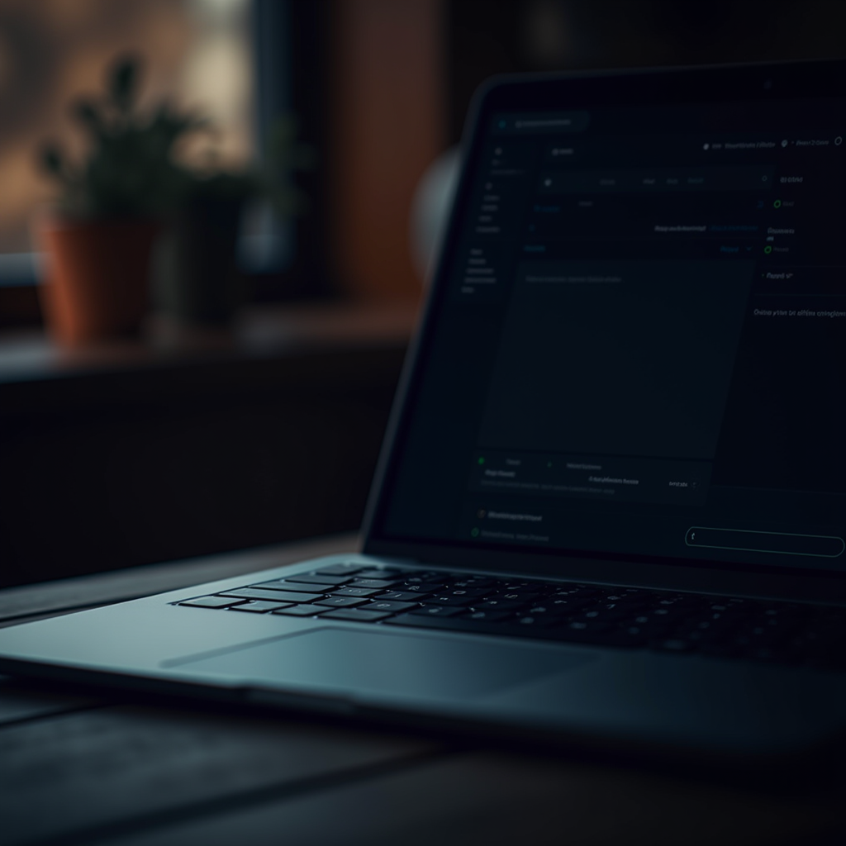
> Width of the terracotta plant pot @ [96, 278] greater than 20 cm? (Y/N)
N
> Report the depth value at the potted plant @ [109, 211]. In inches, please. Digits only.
62.4
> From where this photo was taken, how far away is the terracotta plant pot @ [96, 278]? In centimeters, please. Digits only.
159.1
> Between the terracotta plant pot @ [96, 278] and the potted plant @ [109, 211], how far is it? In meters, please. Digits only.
0.051
